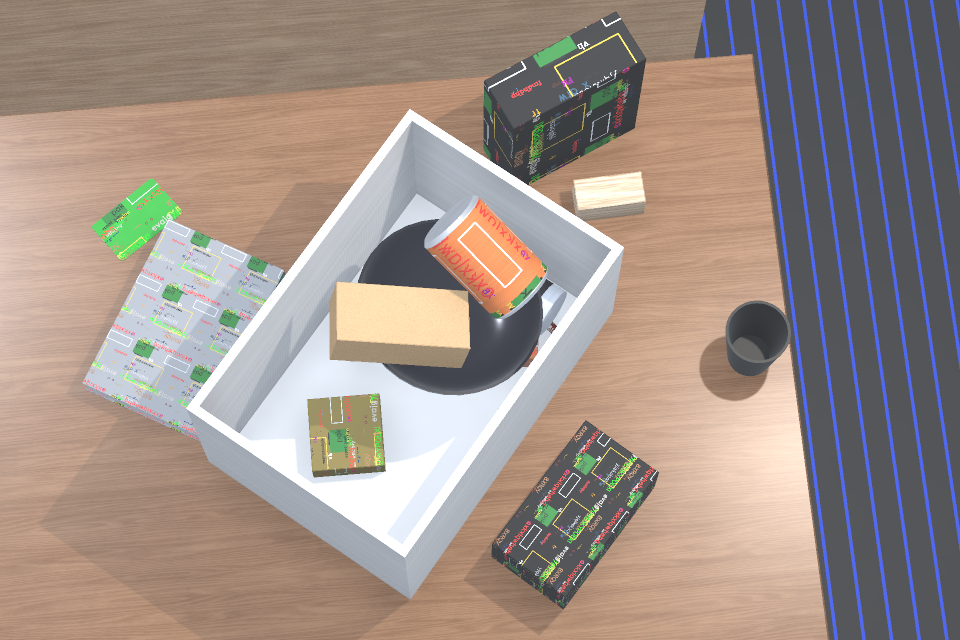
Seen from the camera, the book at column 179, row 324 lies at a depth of 2.7 metres.
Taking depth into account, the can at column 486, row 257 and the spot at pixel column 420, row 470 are 0.3 metres apart.
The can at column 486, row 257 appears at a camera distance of 2.5 metres.
